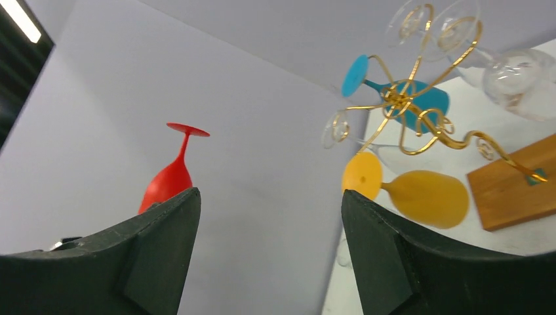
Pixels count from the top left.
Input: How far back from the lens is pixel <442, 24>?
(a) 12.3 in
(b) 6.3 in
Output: a
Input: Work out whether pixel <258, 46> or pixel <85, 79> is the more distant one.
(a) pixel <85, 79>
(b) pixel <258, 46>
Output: b
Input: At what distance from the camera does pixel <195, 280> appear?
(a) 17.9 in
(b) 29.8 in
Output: b
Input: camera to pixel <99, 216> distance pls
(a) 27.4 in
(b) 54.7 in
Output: a
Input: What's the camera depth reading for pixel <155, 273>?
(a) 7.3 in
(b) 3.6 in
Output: b
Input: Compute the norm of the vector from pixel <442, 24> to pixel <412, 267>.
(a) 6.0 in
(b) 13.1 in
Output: b
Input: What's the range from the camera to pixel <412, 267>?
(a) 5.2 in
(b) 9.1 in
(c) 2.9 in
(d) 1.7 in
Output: c
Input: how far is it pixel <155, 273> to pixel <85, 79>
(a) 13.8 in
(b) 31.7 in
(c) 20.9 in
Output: b
